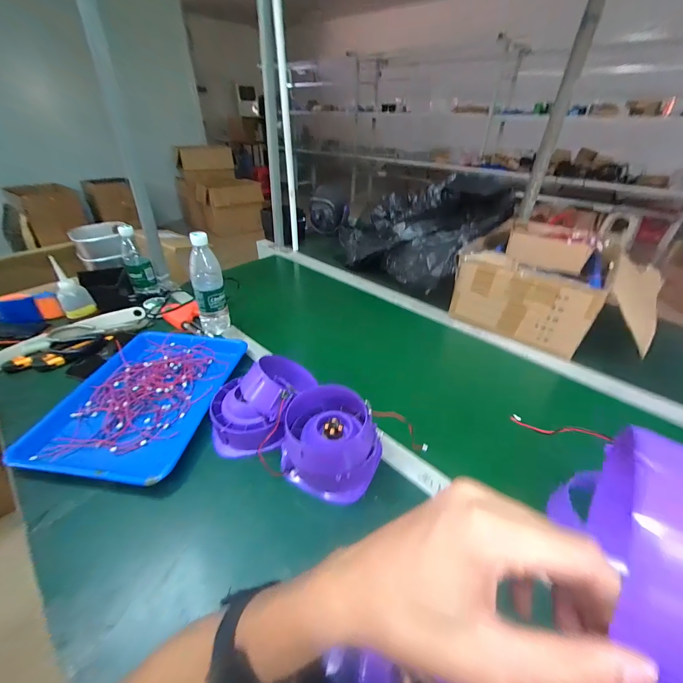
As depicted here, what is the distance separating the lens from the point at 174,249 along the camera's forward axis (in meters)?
1.18

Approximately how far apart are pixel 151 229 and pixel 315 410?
0.72 metres

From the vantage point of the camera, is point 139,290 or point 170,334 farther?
point 139,290

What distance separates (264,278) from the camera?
116.4 centimetres

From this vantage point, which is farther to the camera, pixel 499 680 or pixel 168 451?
pixel 168 451

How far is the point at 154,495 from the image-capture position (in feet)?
1.42

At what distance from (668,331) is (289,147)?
1.21m

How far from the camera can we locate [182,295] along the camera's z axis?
86.3cm

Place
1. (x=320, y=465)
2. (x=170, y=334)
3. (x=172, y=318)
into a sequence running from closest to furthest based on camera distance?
1. (x=320, y=465)
2. (x=170, y=334)
3. (x=172, y=318)

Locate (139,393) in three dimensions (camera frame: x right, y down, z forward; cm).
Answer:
(-36.4, 9.3, 57.1)

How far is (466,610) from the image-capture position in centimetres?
13.2

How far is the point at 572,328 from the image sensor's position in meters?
0.66

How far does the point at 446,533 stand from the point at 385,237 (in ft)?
2.94

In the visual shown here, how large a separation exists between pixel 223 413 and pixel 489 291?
24.60 inches

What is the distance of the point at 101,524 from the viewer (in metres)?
0.41

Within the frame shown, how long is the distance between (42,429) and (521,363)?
2.949ft

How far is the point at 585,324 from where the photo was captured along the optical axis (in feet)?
2.13

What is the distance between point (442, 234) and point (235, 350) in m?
0.59

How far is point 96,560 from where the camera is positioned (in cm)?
38.1

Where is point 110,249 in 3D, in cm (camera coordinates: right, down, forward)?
(-67.0, -26.6, 92.0)

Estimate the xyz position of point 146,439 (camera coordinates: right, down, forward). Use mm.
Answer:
(-309, 155, 503)

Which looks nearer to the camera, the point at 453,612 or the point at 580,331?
the point at 453,612

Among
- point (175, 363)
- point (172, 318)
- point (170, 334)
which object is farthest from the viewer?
point (172, 318)
